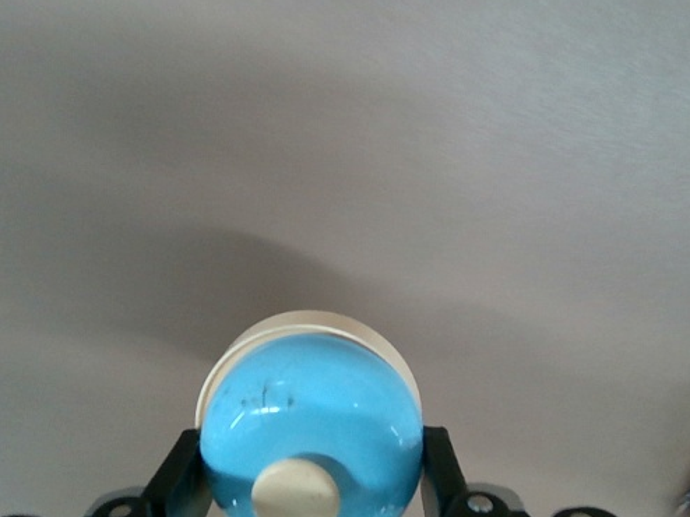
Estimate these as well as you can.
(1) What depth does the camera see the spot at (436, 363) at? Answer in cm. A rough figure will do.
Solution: Around 25 cm.
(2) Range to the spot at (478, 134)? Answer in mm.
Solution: Around 215 mm.
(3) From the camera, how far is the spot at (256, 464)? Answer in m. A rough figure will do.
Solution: Around 0.12 m.
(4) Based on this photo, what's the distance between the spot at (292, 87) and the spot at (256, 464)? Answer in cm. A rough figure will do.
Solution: Around 15 cm.
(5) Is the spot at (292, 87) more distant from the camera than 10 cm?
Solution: Yes.
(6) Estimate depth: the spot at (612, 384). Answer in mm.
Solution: Around 245 mm.
